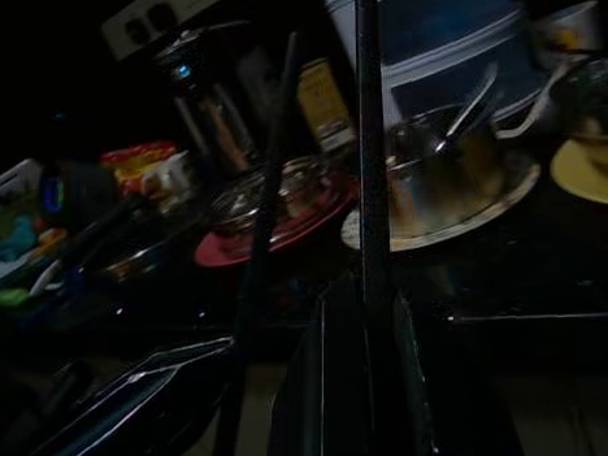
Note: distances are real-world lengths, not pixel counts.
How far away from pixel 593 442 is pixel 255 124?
598mm

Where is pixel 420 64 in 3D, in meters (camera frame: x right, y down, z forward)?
(0.129, -0.181, 0.570)

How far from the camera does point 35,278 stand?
0.87 meters

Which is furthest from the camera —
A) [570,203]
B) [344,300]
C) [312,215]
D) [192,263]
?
[192,263]

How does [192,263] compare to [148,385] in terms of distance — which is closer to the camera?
[148,385]

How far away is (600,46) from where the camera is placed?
1.909 feet

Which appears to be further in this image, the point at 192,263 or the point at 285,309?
the point at 192,263

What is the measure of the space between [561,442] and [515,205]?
0.570 ft

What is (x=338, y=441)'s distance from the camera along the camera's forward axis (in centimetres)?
6.6

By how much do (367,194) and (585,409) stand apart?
308mm

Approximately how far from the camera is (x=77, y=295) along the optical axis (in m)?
0.75

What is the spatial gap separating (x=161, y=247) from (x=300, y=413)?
0.71 meters

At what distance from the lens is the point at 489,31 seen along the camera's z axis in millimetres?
544

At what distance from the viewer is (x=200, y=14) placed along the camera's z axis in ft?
2.96

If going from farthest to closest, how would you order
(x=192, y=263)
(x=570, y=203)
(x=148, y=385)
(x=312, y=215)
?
(x=192, y=263), (x=312, y=215), (x=570, y=203), (x=148, y=385)

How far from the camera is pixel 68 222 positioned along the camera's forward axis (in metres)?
0.97

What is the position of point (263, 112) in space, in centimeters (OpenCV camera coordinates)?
(-6.1, -17.4, 78.6)

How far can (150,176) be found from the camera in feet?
3.03

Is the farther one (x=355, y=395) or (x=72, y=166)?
(x=72, y=166)

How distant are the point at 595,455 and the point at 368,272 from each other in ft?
1.13

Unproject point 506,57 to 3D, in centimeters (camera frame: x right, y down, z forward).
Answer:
(22.8, -19.2, 57.5)

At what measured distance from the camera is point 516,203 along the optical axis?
0.41m

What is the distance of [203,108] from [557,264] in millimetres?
581
